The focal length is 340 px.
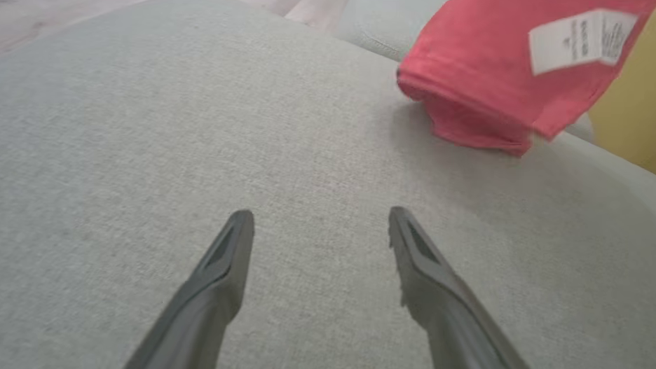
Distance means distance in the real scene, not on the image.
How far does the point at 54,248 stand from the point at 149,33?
9.11 inches

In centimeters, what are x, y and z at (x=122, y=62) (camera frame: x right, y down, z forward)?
(-16.0, -9.5, 26.1)

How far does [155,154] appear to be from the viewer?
0.670 feet

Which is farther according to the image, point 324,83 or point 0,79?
point 324,83

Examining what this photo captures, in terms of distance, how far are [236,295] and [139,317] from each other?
0.311 ft

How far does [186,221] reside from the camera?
0.595 feet

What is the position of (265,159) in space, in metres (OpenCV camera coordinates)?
(-0.041, -0.017, 0.227)

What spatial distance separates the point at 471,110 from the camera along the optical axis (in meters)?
0.259

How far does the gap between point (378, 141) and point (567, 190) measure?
0.626ft

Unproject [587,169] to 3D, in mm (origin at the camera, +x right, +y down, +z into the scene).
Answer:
(282, -16, 372)

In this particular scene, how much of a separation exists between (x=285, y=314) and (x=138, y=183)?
10.9 centimetres

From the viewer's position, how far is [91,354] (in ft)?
0.442

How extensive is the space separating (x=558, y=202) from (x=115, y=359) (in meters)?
0.337

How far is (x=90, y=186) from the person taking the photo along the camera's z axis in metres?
0.178

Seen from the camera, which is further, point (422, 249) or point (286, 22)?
point (286, 22)

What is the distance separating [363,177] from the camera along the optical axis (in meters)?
0.244

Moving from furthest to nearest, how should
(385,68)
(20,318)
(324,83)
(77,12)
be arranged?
1. (77,12)
2. (385,68)
3. (324,83)
4. (20,318)

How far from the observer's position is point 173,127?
223 millimetres

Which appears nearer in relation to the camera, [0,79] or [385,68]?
[0,79]

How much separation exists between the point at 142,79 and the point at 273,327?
205 millimetres

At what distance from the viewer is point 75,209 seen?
6.60 inches

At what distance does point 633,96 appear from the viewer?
68.4 cm

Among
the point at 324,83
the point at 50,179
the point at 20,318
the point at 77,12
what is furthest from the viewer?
the point at 77,12
